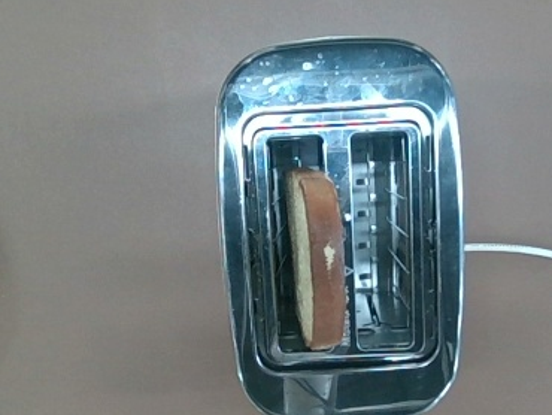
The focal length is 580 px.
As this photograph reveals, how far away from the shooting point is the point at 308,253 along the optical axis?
1.037 feet

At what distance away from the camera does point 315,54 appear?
1.171ft

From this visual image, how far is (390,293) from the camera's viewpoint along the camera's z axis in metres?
0.455

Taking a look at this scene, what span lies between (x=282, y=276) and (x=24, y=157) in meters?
0.318

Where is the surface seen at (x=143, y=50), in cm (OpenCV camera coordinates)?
(-11.9, -14.2, 54.6)

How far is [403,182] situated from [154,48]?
0.932 ft

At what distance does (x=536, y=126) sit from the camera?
1.722 ft

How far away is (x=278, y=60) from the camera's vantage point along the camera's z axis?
1.179 feet

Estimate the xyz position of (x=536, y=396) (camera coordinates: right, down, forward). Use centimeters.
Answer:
(25.9, 18.7, 54.5)

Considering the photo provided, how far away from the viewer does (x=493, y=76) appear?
52.4 cm

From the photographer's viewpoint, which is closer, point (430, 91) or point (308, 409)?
point (430, 91)

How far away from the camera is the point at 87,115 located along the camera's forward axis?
554mm

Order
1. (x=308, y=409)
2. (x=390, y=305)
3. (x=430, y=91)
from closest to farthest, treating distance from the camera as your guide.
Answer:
(x=430, y=91) → (x=308, y=409) → (x=390, y=305)

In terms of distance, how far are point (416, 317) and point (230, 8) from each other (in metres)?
0.328

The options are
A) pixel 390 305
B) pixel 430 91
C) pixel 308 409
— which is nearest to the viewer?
pixel 430 91

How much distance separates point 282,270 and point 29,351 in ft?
1.106

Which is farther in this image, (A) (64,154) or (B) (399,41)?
(A) (64,154)

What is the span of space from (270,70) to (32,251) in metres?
0.338

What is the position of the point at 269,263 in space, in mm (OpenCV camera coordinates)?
(-4, 36, 369)

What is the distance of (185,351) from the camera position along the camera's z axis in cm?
56.7

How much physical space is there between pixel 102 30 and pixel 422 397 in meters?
0.421

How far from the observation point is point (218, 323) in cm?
56.2

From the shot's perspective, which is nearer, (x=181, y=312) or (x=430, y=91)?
(x=430, y=91)
